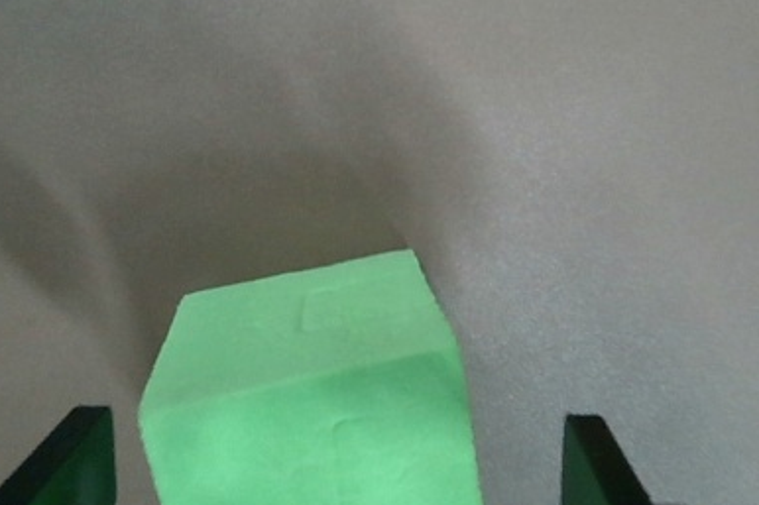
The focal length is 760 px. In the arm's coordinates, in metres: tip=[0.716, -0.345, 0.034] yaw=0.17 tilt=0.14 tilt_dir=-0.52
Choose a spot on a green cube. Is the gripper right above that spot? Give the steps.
Green cube: pixel (313, 462)
Going straight down, the gripper lands at: (339, 453)
Gap right in the image ≈ -0.006 m
Gap up in the image ≈ 0.011 m
Image right, in the arm's axes = (cos(yaw), sin(yaw)) = (cos(0.17), sin(0.17)) = (0.986, 0.169)
Image up, in the arm's axes = (-sin(yaw), cos(yaw)) = (-0.169, 0.986)
Move = gap right × image right + gap up × image up = -0.006 × (0.986, 0.169) + 0.011 × (-0.169, 0.986) = (-0.008, 0.010) m
Target = tip + move = (0.716, -0.345) + (-0.008, 0.010) = (0.708, -0.335) m
Length of the move = √((-0.008)² + 0.010²) = 0.013 m
Lined up (within 0.02 m)? 0.013 < 0.02, so yes
